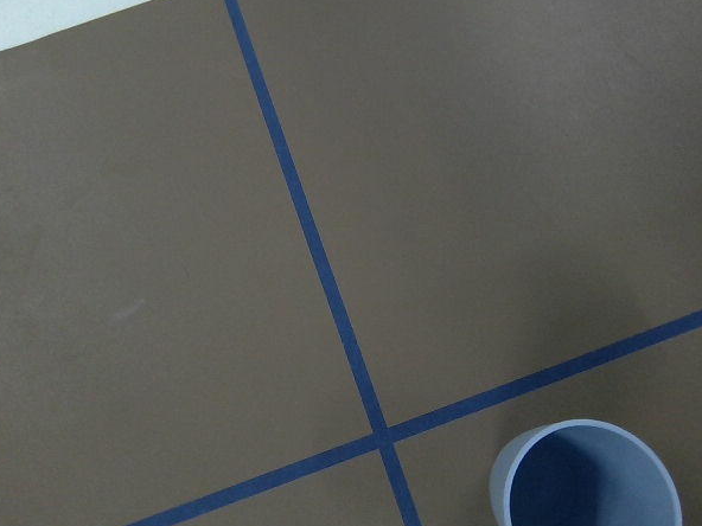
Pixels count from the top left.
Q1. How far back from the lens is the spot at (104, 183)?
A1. 42.8 cm

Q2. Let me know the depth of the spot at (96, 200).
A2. 42.5 cm

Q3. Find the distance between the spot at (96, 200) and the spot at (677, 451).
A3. 44.3 cm

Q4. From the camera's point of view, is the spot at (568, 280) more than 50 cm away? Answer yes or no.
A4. no

